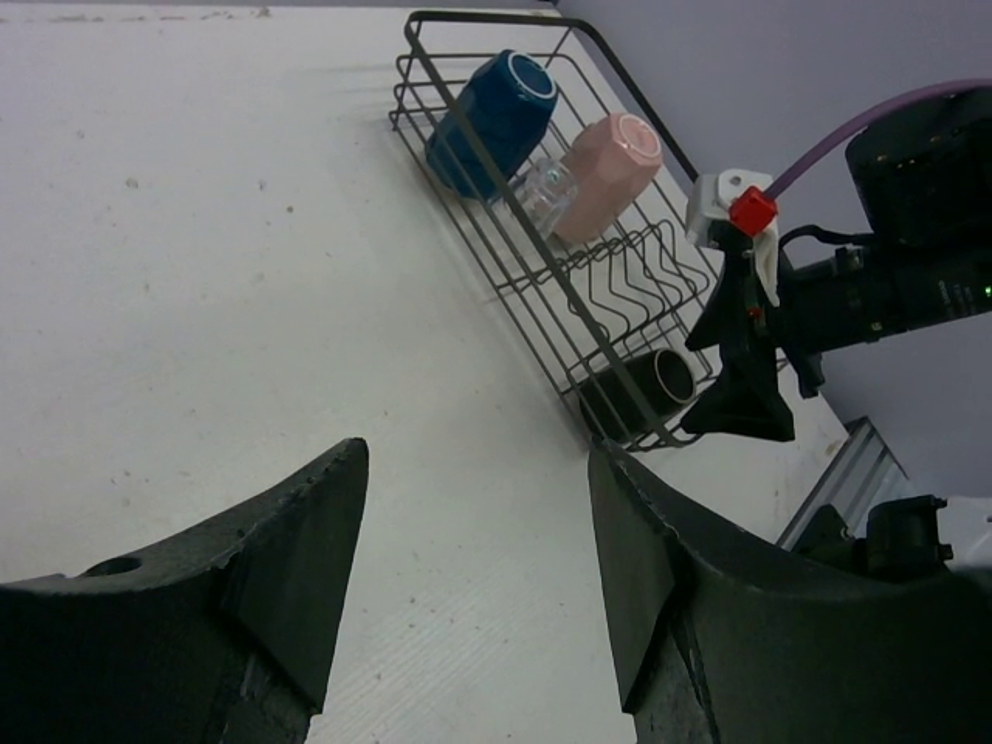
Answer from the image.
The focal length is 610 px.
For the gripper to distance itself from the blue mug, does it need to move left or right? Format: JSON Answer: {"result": "left"}
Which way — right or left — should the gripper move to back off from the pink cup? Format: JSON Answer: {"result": "left"}
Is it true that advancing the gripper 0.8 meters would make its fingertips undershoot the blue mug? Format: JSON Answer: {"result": false}
